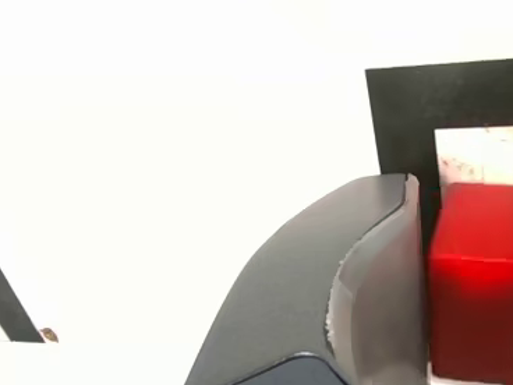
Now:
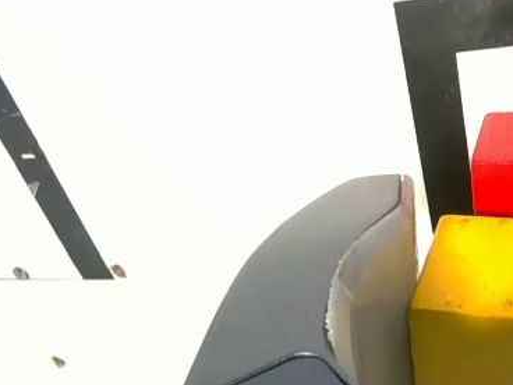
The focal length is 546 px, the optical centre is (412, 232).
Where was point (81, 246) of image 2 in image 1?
[9, 308]
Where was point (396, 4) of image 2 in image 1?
[368, 72]
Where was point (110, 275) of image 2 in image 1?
[41, 338]
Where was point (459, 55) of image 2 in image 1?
[438, 132]
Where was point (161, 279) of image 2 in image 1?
[98, 346]
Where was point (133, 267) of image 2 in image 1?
[65, 328]
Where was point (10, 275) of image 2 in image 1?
out of view
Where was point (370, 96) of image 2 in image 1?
[335, 170]
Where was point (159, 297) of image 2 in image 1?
[96, 365]
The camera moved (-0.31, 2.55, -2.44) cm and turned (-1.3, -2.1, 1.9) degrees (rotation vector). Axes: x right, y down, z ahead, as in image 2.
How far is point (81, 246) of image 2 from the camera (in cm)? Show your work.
In image 1: (9, 308)
Lens distortion: too large to triangulate
Depth by eye ≈ 26.5 cm
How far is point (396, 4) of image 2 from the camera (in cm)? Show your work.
In image 1: (368, 72)
Lens distortion: small
Corrected for the turn = (368, 72) rotated by (1.3, 2.1, -1.9) degrees = (382, 60)
Parallax in y = 60 - 4 = 56 px
Pixels from centre = 60 - 232 = -172 px
Depth = (focal length · move down - pixels from centre · move ahead) / parallax = (546 · 2.55 - (-172) · (-2.44)) / 56 = (1392.3 - 419.68) / 56 = 972.62 / 56 = 17.4 cm
